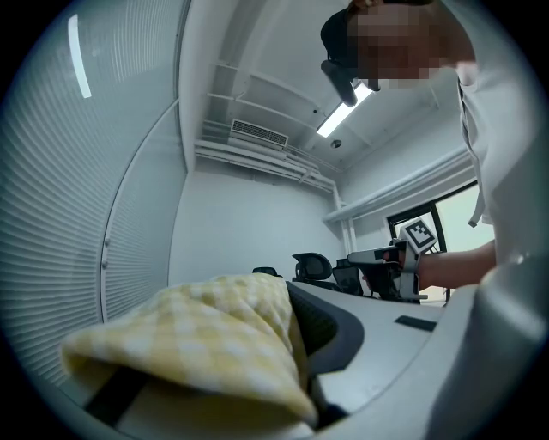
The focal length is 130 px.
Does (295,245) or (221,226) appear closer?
(221,226)

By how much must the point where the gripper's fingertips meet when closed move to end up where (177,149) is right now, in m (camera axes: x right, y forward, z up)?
(-1.081, 1.021, 0.827)

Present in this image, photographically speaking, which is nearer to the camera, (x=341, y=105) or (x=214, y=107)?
(x=341, y=105)

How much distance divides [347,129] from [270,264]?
2.890 meters

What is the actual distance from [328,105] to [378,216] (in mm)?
2239

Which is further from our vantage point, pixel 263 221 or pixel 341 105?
pixel 263 221

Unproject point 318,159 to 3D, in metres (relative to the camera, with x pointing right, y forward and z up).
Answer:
(0.918, 2.539, 1.271)

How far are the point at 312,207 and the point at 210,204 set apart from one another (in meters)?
2.098

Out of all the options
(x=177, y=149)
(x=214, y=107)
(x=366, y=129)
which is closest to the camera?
(x=177, y=149)

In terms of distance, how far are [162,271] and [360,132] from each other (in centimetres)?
381.2

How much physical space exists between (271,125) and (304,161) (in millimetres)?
938

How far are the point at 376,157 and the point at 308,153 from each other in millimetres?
1445

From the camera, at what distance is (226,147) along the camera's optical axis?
1.798m

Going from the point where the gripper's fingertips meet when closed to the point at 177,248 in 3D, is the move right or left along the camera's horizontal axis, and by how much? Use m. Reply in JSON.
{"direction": "left", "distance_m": 1.248}

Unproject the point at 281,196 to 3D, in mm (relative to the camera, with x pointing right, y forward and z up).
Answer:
(129, 2601, 465)

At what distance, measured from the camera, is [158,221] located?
95.7cm

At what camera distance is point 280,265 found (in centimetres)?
207.9

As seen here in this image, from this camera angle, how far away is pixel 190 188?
182.1cm

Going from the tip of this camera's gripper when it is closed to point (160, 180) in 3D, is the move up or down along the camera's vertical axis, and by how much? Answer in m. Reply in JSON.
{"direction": "up", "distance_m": 0.395}

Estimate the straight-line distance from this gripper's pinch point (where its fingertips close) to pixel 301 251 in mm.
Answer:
2342

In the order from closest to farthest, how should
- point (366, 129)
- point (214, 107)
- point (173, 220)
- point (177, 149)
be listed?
point (177, 149)
point (173, 220)
point (214, 107)
point (366, 129)

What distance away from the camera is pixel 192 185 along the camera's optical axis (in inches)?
73.44

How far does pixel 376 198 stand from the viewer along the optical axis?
1.867 meters

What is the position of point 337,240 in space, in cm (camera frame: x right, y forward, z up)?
(145.5, 285.1, -49.2)

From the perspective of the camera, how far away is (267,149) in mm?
2009

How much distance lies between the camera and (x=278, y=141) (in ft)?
6.169

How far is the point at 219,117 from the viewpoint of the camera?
1893 millimetres
